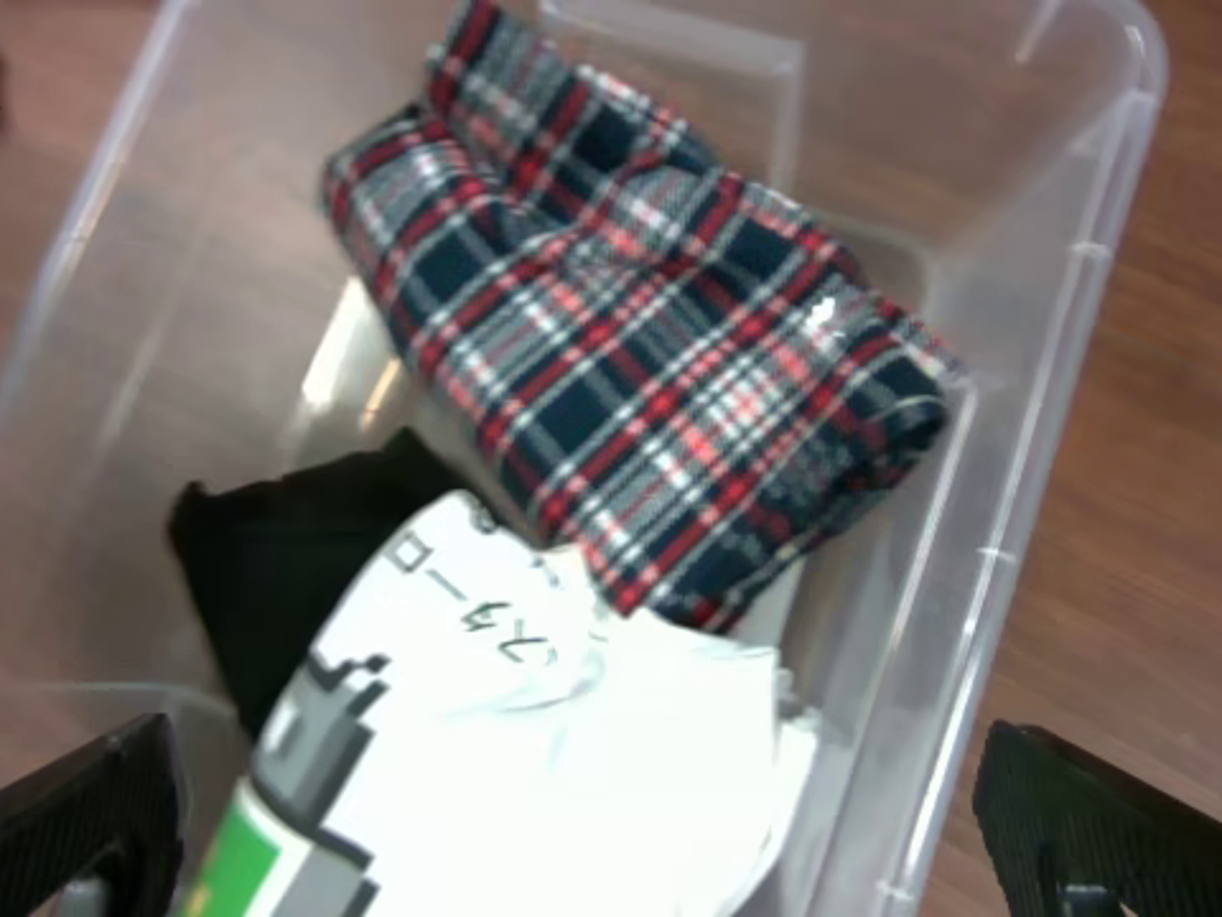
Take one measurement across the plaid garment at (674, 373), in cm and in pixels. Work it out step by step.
True span ~ 21.7 cm
Edges: (407, 106), (834, 533)
Span in pixels = sqrt((834 - 407)**2 + (533 - 106)**2) = 604 px
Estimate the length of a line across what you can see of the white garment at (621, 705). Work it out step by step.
True span ~ 12.1 cm
Edges: (372, 705), (777, 705)
Span in pixels = 777 - 372 = 405 px
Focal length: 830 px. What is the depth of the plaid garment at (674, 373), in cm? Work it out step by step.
Depth = focal length * true span / span in pixels = 830 * 21.7 / 604 = 29.8 cm
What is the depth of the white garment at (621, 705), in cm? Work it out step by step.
Depth = focal length * true span / span in pixels = 830 * 12.1 / 405 = 24.8 cm
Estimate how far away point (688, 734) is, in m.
0.25
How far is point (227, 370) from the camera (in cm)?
32.0
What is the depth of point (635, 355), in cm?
28.4
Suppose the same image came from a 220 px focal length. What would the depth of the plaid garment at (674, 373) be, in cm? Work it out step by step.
Depth = focal length * true span / span in pixels = 220 * 21.7 / 604 = 7.9 cm
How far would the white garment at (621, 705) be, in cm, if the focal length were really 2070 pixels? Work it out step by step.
Depth = focal length * true span / span in pixels = 2070 * 12.1 / 405 = 61.8 cm
